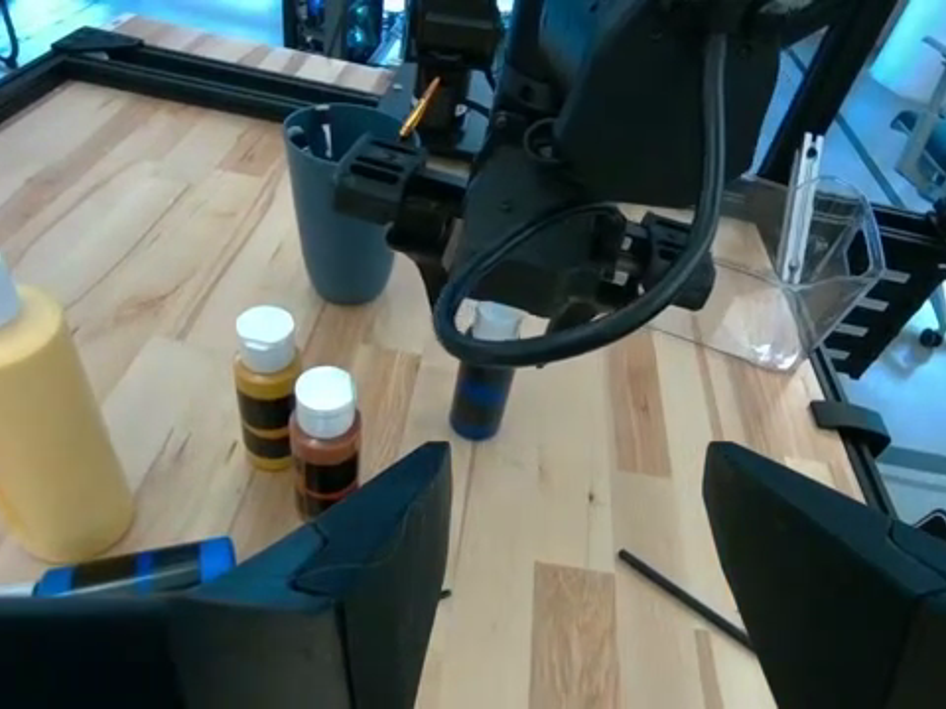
When shrinking the frame from the right edge only, which survives the crop longest, the yellow squeeze bottle near (8, 426) or the small blue bottle near (477, 394)?
The yellow squeeze bottle.
Suppose a cable pulls the small blue bottle near (477, 394) and the yellow squeeze bottle near (8, 426) toward the lens at the same speed. Does the yellow squeeze bottle near (8, 426) arrive first?
Yes.
After a horizontal flip of the picture, would the yellow squeeze bottle near (8, 426) sit further to the right or left than the small blue bottle near (477, 394)?
Right.
Would the small blue bottle near (477, 394) need a longer hook than the yellow squeeze bottle near (8, 426) to pull it in to the camera?
Yes.
